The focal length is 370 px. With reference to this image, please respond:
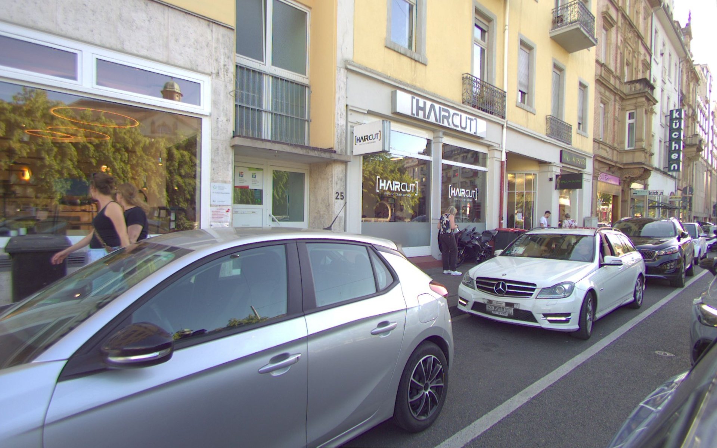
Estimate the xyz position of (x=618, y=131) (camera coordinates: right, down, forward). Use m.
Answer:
(14.54, -4.65, 20.33)

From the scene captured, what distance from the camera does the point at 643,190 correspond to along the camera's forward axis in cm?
2220

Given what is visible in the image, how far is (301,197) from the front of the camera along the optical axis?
8.62m

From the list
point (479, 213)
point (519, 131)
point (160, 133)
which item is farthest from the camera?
point (519, 131)

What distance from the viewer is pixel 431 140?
10292 mm

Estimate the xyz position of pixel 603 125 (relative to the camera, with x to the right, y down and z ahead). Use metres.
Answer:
(13.11, -4.78, 19.49)

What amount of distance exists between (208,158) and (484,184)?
913 centimetres

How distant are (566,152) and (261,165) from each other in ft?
44.4

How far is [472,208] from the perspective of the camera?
13846 millimetres

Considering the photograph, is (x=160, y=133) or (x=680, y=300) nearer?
(x=680, y=300)

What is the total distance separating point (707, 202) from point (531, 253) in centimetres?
5627

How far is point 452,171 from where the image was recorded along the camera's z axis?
49.4ft

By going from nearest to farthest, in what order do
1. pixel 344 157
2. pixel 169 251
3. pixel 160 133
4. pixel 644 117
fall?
pixel 169 251
pixel 344 157
pixel 160 133
pixel 644 117

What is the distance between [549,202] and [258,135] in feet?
43.2

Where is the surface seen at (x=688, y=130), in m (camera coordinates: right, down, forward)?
(31.13, -7.97, 34.53)

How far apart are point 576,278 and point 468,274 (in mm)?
1463

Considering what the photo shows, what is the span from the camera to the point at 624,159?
801 inches

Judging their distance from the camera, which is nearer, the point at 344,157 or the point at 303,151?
the point at 303,151

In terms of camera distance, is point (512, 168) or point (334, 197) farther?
point (512, 168)

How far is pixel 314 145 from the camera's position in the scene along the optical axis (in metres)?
7.09

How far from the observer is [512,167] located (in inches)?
609

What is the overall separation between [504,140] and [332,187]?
286 inches

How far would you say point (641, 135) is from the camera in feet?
67.6
